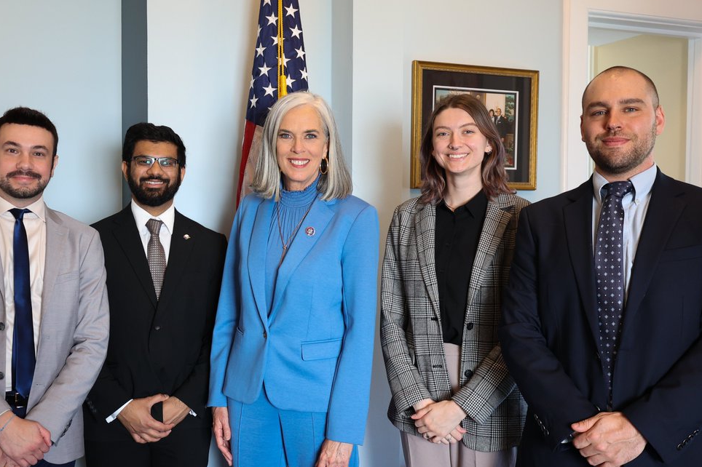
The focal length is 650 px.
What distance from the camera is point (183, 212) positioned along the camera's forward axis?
3.13 meters

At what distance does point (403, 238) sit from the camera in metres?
2.38

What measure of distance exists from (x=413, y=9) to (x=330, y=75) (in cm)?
56

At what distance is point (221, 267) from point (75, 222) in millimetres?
570

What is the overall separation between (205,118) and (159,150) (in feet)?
2.43

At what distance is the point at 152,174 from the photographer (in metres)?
2.44

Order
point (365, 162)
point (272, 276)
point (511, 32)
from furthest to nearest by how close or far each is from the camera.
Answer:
point (511, 32) > point (365, 162) > point (272, 276)

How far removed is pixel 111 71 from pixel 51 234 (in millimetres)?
1337

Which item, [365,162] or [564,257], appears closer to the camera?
[564,257]

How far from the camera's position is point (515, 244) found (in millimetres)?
2057

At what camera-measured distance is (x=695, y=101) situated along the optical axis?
4.11 meters

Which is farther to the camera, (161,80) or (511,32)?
(511,32)

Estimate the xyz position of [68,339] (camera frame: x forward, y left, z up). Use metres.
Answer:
(2.19, 0.97, -0.36)

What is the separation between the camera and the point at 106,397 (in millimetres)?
2289

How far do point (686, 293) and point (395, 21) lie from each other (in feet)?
6.20

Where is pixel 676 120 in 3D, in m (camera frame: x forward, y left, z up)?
(4.46, -2.16, 0.75)

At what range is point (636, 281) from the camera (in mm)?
1793

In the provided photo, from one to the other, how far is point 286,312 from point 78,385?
0.74m

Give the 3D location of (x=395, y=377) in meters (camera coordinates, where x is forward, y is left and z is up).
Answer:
(2.25, -0.15, -0.50)

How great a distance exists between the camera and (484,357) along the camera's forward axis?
218cm

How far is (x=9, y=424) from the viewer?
6.55ft

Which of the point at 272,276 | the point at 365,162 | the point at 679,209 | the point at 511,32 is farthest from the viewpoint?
the point at 511,32

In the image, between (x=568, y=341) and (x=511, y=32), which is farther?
(x=511, y=32)
